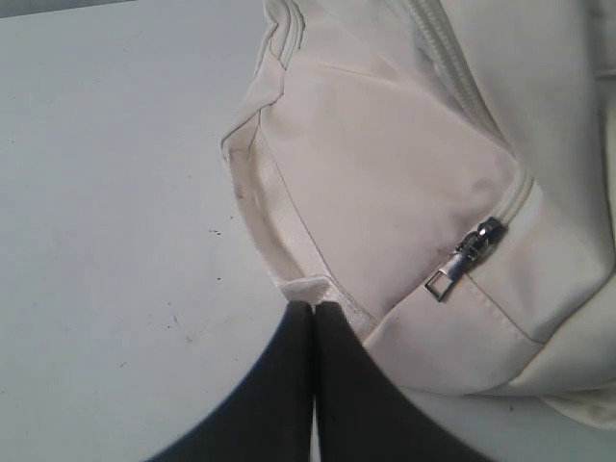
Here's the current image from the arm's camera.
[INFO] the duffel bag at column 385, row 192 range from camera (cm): 23.5
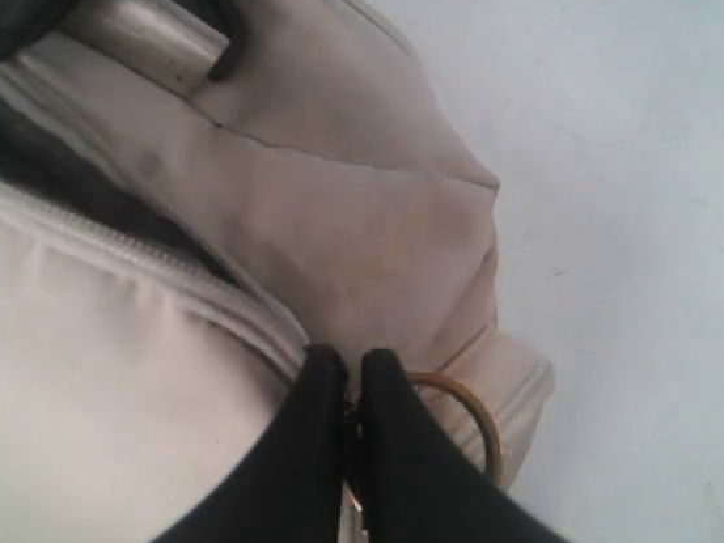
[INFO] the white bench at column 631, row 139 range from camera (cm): 36.0
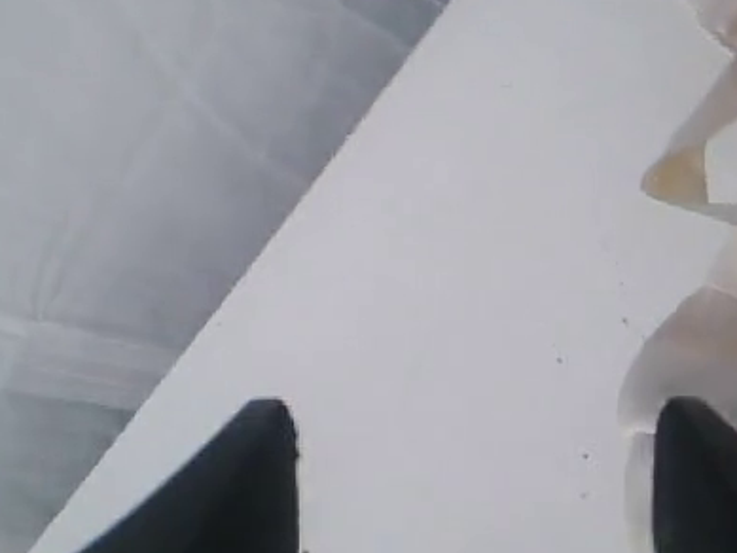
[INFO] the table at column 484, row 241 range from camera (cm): 40.6
